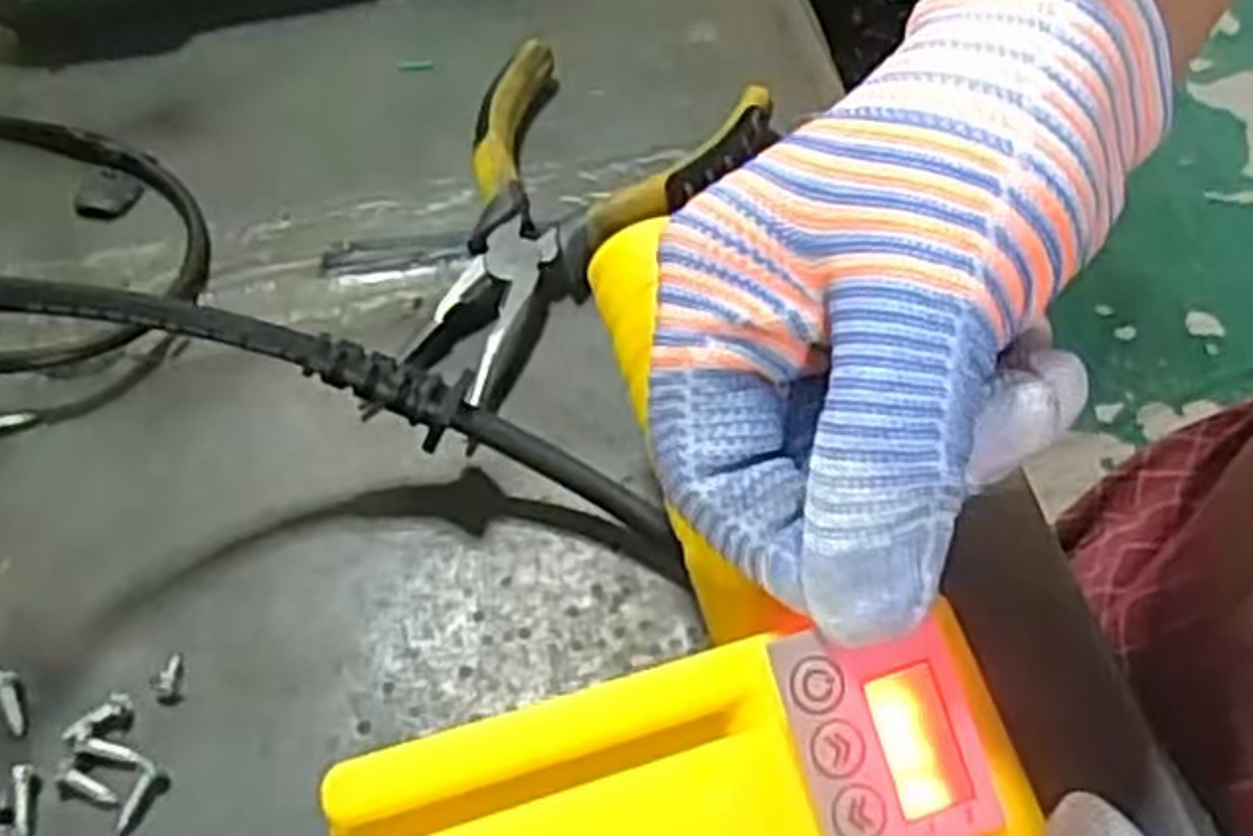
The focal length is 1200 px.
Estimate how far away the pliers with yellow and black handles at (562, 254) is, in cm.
36.5
